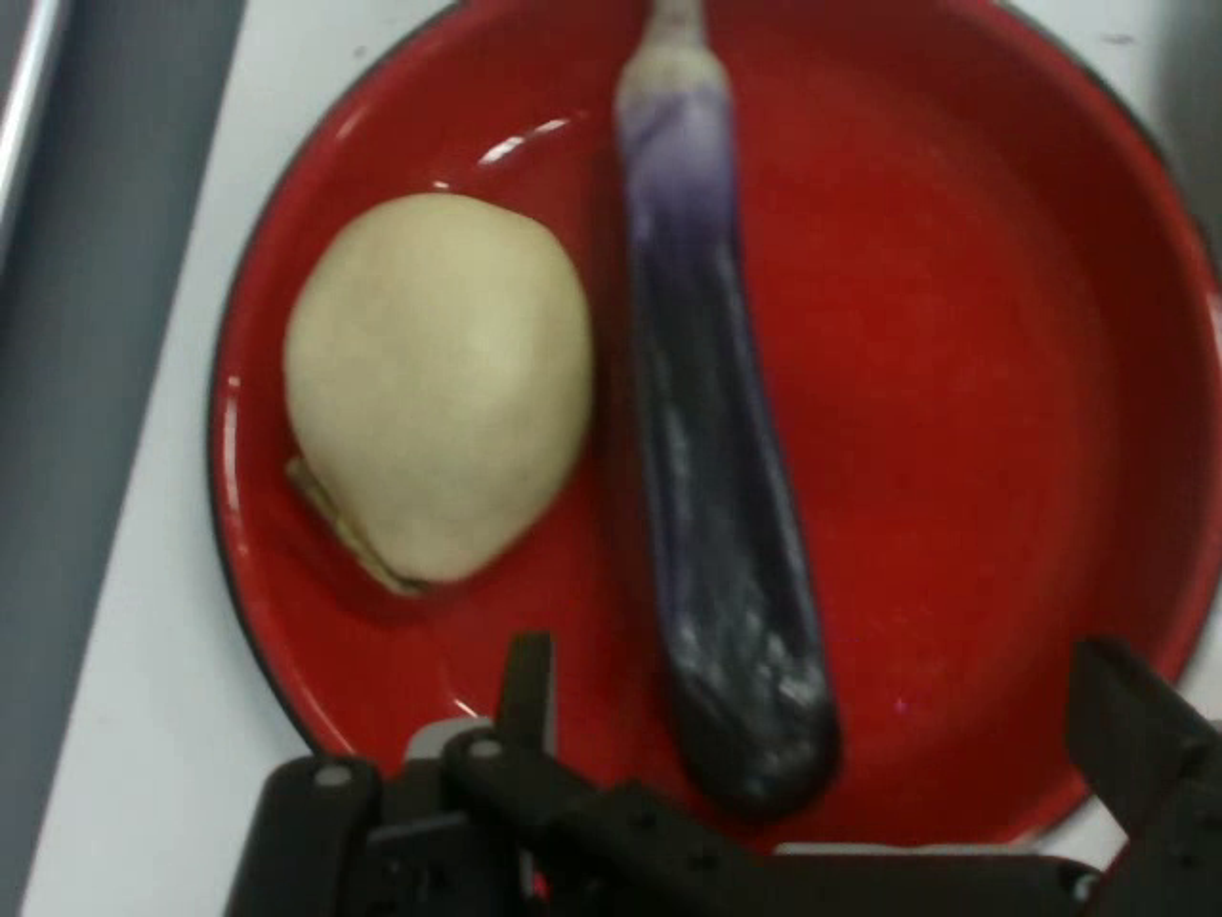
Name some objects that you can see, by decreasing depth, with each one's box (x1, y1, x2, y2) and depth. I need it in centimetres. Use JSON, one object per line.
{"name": "red plate", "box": [210, 0, 1222, 848], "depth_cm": 29.9}
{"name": "purple eggplant", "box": [617, 0, 840, 818], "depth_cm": 25.7}
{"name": "beige round bun", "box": [284, 195, 592, 583], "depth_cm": 25.2}

